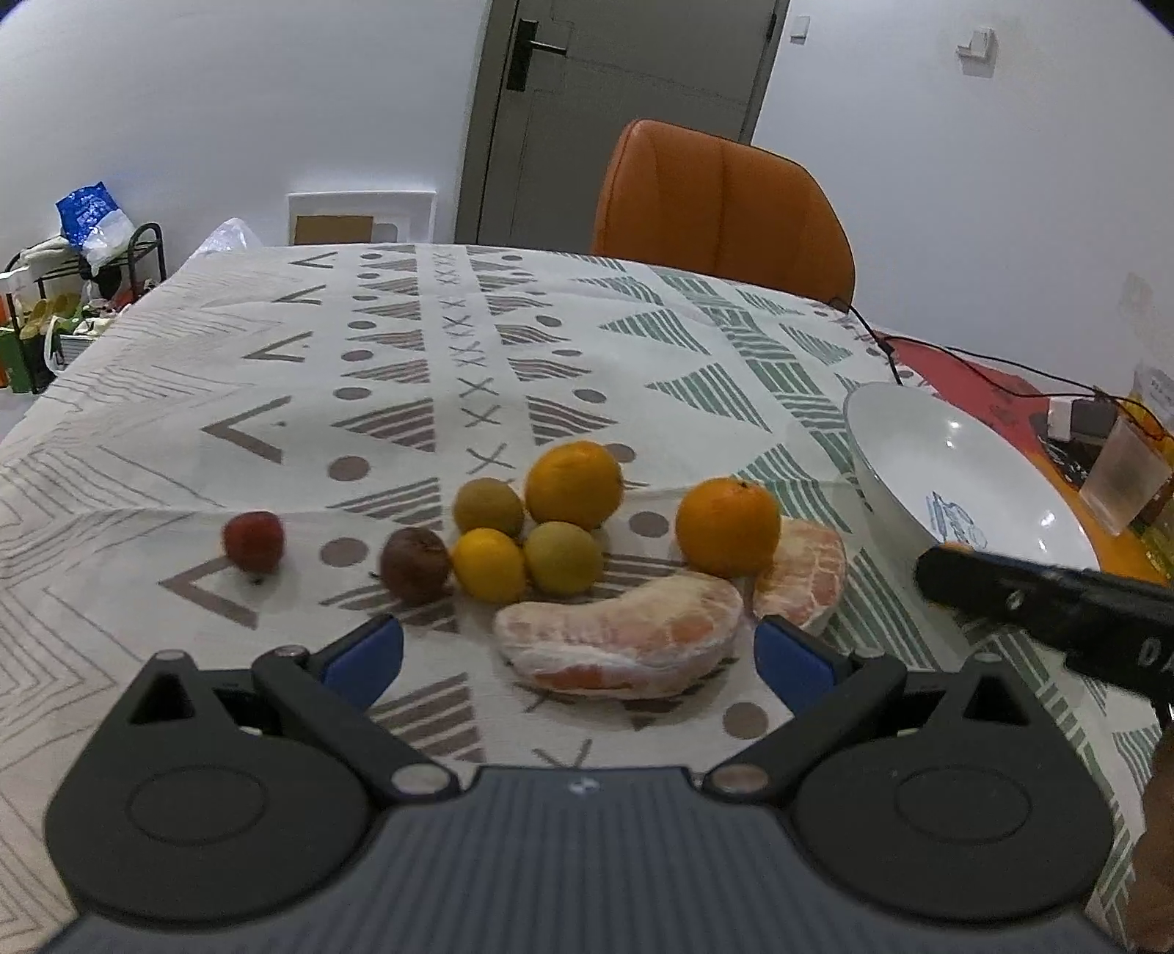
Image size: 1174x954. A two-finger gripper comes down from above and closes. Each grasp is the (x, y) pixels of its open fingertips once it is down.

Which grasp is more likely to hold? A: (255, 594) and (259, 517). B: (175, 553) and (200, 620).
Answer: A

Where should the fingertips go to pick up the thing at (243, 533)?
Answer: [[200, 561], [316, 536]]

